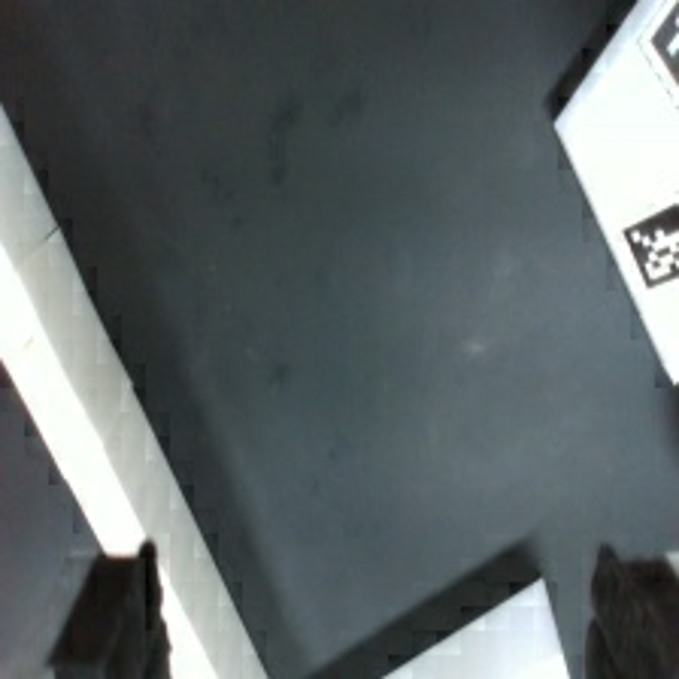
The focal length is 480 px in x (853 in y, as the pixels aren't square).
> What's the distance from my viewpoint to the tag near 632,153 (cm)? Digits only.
17.7
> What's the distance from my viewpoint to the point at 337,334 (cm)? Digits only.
22.0
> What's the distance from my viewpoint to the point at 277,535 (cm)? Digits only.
25.0
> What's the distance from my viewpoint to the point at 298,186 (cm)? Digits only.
20.3
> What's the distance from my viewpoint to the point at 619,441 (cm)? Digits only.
22.8
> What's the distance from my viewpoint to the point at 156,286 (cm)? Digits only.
21.7
